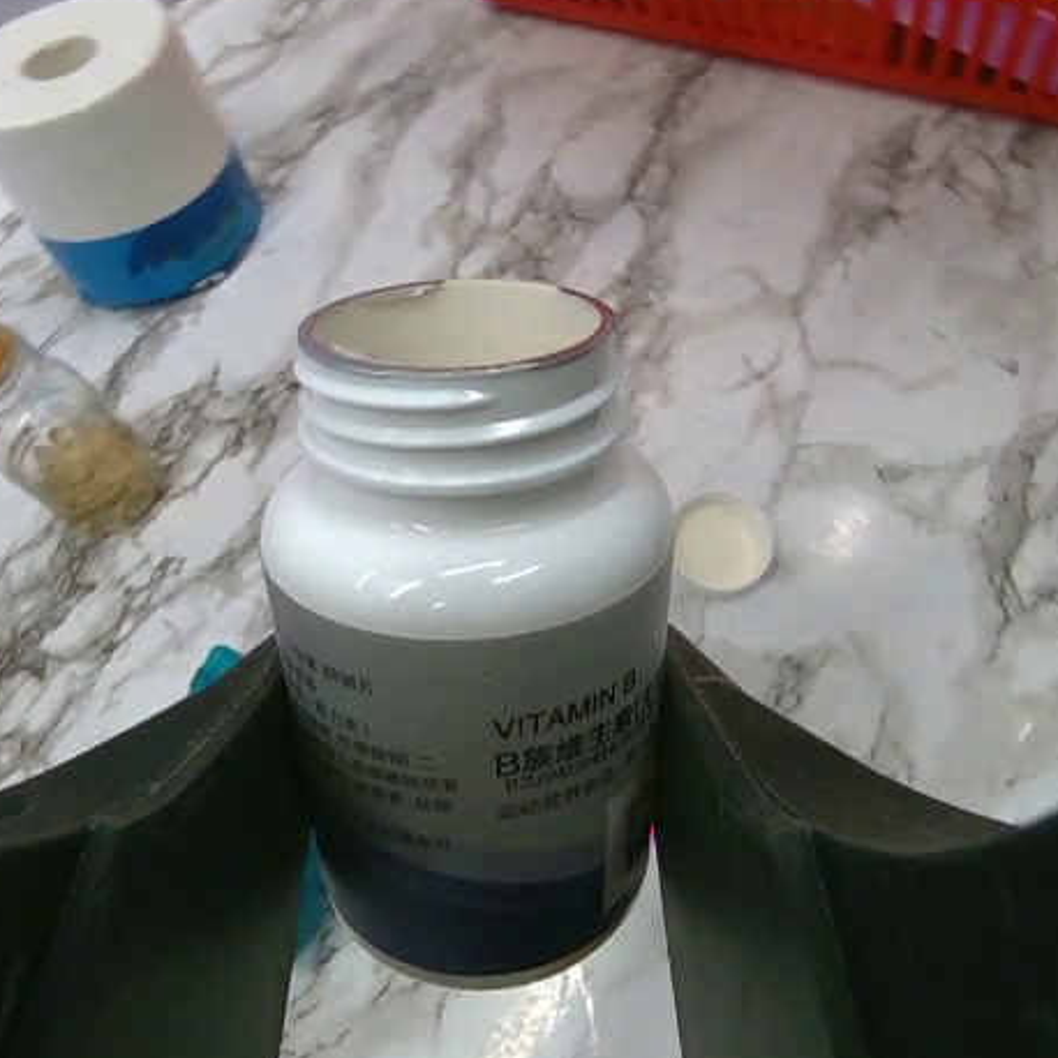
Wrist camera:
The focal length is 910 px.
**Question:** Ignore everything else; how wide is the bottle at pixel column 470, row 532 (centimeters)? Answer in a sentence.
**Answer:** The real-world width of the bottle at pixel column 470, row 532 is close to 4.5 centimeters.

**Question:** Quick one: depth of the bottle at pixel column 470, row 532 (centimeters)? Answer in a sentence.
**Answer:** The distance between the lens and the bottle at pixel column 470, row 532 is 9.2 centimeters.

